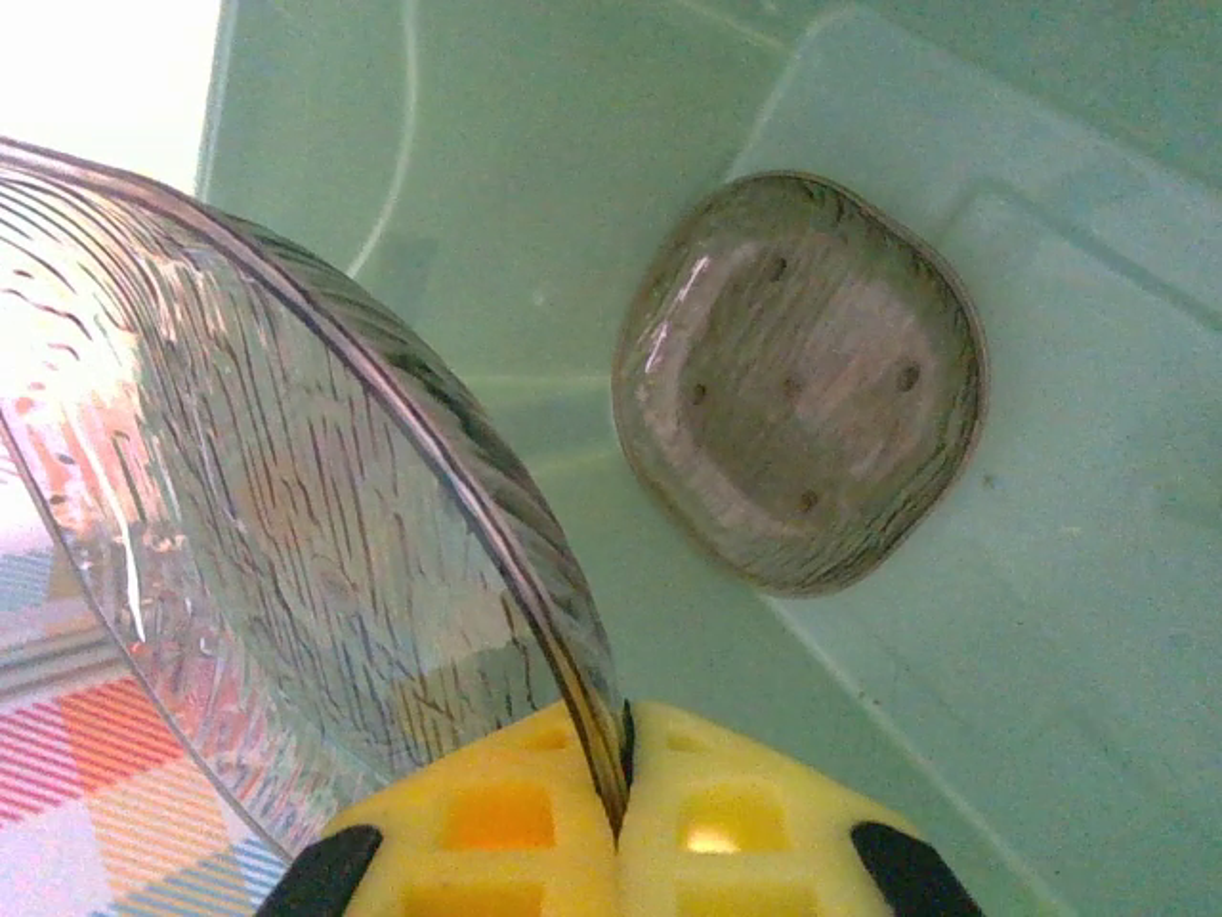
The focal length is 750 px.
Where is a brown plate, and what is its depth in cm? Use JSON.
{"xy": [802, 383], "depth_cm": 28.8}
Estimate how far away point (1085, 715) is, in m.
0.240
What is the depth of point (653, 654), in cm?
27.3
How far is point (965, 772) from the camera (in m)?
0.268
